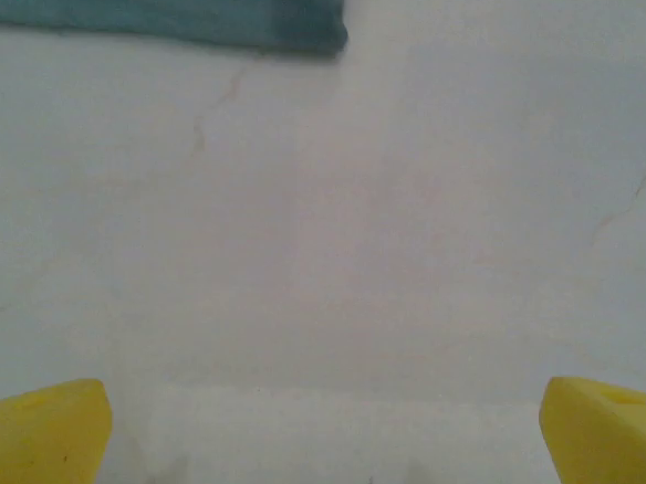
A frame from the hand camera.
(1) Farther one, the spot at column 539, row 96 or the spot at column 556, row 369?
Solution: The spot at column 539, row 96 is deeper.
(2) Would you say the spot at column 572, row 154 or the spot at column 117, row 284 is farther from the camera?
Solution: The spot at column 572, row 154 is further.
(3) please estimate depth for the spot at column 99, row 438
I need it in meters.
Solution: Maybe 0.091 metres.
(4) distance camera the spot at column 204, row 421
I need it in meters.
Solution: The camera is 0.134 metres from the spot at column 204, row 421.
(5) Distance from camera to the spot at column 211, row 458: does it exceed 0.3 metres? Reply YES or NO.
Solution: NO
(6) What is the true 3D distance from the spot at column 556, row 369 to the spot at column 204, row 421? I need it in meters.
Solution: It's about 0.120 metres.
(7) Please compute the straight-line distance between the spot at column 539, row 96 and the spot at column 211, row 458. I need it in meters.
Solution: About 0.235 metres, straight-line.
